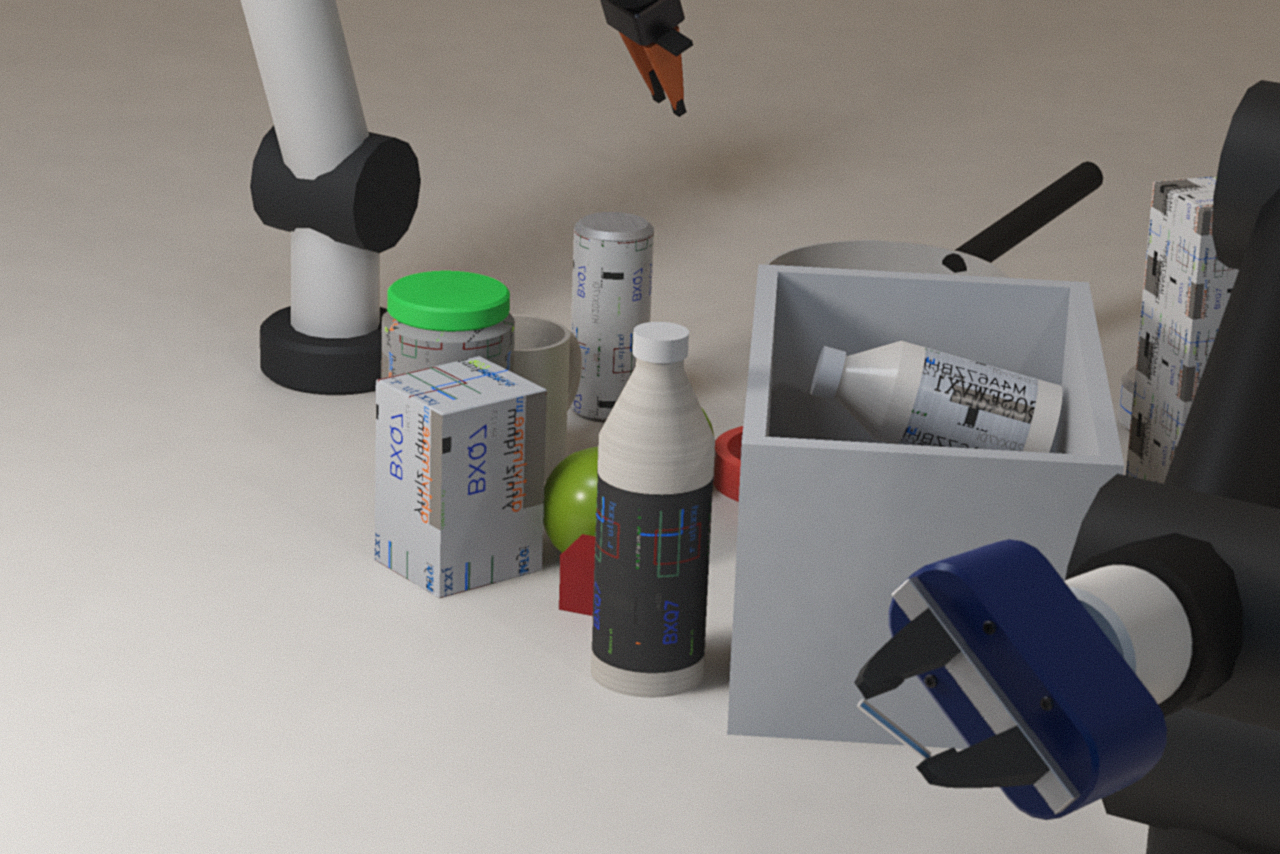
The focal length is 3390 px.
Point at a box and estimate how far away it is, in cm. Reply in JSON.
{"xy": [459, 475], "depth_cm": 197.3}
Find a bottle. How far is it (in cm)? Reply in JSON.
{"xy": [939, 399], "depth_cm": 198.3}
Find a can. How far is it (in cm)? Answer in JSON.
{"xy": [609, 304], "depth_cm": 223.7}
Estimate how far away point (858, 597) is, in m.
1.81
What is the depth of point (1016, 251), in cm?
265.1
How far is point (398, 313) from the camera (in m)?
2.05
